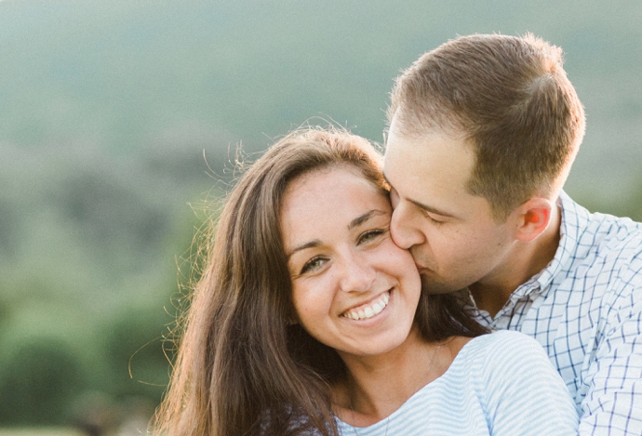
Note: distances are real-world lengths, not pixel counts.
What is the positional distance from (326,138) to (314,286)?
1.31ft

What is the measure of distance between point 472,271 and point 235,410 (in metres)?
0.68

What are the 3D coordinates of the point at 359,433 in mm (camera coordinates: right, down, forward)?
(94, 526, 2762)

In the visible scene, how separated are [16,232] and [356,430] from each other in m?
25.6

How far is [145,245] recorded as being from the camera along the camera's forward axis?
26.6 m

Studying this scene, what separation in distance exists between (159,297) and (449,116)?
2199 centimetres

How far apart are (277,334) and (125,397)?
21.8 meters

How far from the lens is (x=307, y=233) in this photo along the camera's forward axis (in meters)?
2.74

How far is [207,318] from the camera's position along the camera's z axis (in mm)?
2887

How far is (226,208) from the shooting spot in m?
2.90

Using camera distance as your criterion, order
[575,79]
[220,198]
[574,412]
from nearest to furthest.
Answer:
[574,412] < [220,198] < [575,79]

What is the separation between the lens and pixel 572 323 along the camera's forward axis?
2.74 m

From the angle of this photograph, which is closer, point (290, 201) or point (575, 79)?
point (290, 201)

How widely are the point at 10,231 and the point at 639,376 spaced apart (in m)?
26.2

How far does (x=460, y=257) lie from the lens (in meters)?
2.80

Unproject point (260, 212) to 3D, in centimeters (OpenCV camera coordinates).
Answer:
(-14, -1, 277)

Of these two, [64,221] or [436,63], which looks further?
[64,221]

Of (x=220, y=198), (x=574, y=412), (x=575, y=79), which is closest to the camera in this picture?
(x=574, y=412)

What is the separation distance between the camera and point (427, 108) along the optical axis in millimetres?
2799

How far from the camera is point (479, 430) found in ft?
8.19

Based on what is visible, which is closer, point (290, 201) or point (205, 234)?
point (290, 201)

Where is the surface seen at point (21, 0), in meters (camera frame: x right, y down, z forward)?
(-6.77, -4.92, 26.74)

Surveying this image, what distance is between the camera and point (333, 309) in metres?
2.72
